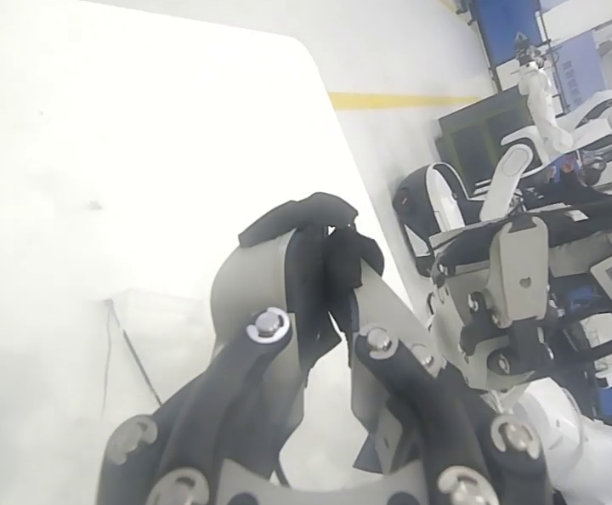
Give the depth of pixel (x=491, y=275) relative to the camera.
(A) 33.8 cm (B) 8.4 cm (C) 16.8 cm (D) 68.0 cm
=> (C)
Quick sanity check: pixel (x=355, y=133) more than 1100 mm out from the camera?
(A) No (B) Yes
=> (B)
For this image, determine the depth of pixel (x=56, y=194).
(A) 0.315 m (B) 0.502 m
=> (A)
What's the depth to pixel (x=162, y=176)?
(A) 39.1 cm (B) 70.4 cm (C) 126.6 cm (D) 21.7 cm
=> (A)
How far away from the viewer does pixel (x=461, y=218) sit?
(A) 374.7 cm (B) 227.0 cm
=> (B)
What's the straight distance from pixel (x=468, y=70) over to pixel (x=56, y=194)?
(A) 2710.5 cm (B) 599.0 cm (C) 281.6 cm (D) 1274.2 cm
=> (B)
